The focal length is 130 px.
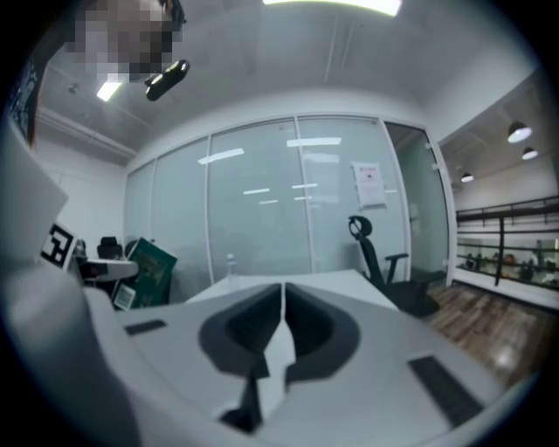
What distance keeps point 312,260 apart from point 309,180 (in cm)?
77.7

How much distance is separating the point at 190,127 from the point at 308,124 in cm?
173.3

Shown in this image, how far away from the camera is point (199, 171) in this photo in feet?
4.56

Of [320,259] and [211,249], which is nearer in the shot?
[320,259]

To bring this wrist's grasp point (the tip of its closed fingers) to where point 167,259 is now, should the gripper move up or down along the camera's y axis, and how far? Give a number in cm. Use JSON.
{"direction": "down", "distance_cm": 17.8}

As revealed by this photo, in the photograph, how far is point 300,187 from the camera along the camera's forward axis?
1.24 m

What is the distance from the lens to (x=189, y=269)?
1.33 meters

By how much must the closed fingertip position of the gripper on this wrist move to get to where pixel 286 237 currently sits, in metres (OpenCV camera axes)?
(0.051, 0.105, 1.121)

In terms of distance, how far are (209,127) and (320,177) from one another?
64.61 inches

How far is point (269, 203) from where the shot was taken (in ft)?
4.16

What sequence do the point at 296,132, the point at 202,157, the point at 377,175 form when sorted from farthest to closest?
1. the point at 202,157
2. the point at 296,132
3. the point at 377,175

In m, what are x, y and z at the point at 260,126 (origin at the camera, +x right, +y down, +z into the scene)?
(-0.255, -1.116, 1.340)

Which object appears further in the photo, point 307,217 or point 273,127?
point 273,127

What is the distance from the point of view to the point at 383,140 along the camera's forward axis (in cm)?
117.5

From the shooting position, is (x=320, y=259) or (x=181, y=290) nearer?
(x=320, y=259)

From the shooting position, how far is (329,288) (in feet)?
2.15

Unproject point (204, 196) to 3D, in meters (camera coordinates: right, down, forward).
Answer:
(-0.884, -0.269, 1.353)

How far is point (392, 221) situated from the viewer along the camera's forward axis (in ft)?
3.69

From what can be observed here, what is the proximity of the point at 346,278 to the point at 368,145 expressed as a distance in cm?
140.5

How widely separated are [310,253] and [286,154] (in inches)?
40.43

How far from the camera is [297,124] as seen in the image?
1286 millimetres

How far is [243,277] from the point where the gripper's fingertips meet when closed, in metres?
0.99

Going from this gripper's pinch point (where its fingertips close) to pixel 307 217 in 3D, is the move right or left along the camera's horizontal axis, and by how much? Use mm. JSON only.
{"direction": "right", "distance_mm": 241}

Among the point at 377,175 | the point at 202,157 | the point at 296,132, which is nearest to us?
the point at 377,175

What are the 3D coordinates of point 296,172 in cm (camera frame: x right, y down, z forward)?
(14.3, -48.0, 125.6)

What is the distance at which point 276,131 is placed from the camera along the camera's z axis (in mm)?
1312

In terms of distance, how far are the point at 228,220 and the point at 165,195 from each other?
44.01 inches
